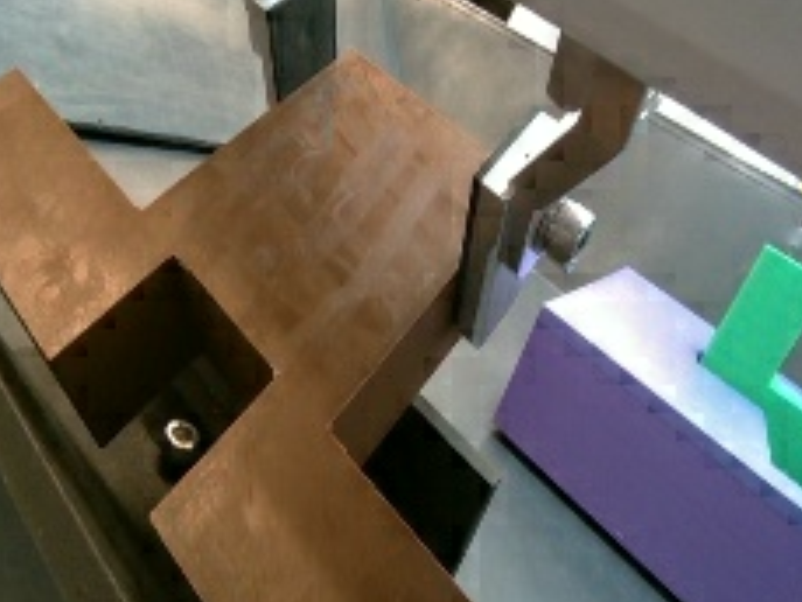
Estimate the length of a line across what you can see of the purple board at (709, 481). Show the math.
Actual size ~ 7.6 cm
Opposite edges: (636, 559), (761, 427)
Size in pixels = sqrt((761 - 636)**2 + (559 - 427)**2) = 182 px
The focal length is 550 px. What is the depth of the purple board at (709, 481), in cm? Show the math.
Distance from the camera = focal length * actual size / size in pixels = 550 * 7.6 / 182 = 23.0 cm
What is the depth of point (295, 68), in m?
0.154
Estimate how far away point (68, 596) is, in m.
0.083
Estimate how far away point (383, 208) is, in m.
0.131
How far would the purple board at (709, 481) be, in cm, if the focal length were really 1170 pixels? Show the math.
Distance from the camera = focal length * actual size / size in pixels = 1170 * 7.6 / 182 = 48.9 cm
